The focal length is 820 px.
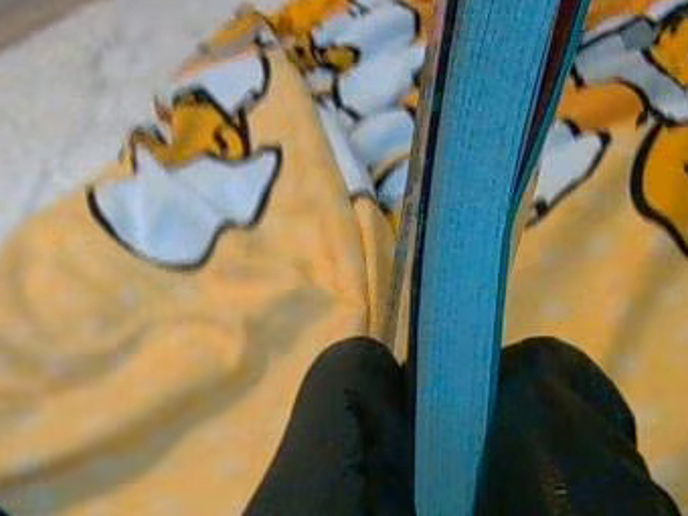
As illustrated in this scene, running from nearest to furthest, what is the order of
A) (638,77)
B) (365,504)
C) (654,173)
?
(365,504)
(654,173)
(638,77)

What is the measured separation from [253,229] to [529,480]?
377mm

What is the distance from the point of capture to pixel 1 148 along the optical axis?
3.105 feet

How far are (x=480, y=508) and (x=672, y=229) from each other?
0.309 metres

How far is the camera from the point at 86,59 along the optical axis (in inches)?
47.69

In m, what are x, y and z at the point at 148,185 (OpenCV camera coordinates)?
(-0.115, -0.042, 0.494)

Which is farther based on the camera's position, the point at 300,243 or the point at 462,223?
the point at 300,243

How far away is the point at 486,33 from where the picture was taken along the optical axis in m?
0.070

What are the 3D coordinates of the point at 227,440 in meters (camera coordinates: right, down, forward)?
(-0.048, 0.075, 0.333)

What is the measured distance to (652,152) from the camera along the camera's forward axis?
15.79 inches

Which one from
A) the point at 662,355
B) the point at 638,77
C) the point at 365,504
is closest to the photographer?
the point at 365,504

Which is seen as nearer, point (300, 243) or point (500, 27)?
point (500, 27)

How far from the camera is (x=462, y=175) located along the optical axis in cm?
7.2

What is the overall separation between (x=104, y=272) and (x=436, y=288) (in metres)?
0.385

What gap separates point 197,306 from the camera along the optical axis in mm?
403

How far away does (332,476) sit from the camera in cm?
6.6

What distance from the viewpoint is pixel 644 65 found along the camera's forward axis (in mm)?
516

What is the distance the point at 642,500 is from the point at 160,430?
0.995 ft

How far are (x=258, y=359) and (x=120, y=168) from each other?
9.36 inches

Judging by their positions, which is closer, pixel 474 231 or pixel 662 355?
pixel 474 231

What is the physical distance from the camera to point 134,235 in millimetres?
456

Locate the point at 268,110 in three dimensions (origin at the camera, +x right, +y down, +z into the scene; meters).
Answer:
(-0.048, -0.091, 0.527)

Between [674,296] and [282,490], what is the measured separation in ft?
0.926
